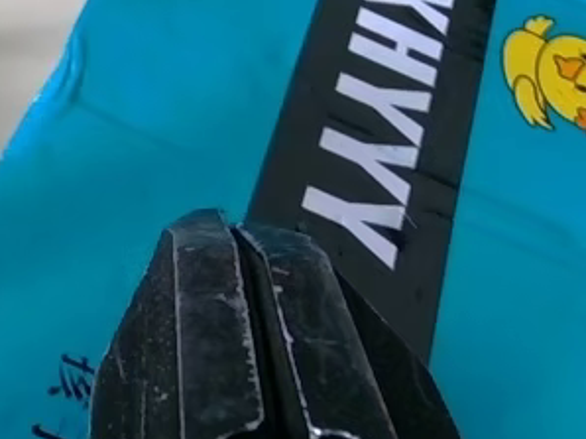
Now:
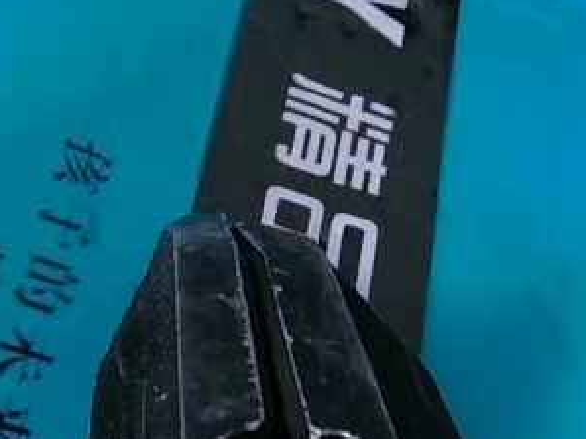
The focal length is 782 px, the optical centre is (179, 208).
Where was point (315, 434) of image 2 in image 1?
on the gripper
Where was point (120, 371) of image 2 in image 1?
on the gripper
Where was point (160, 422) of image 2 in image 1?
on the gripper
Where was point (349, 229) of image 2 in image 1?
out of view
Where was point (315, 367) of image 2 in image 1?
on the gripper
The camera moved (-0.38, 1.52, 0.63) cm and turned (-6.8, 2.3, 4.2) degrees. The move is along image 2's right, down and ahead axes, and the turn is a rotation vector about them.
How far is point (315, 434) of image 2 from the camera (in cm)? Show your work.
Match in image 1: it moves with the camera, so can't triangulate
Depth by eye ≈ 5.9 cm
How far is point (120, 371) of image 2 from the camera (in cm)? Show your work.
Match in image 1: it moves with the camera, so can't triangulate
Depth by eye ≈ 7.5 cm
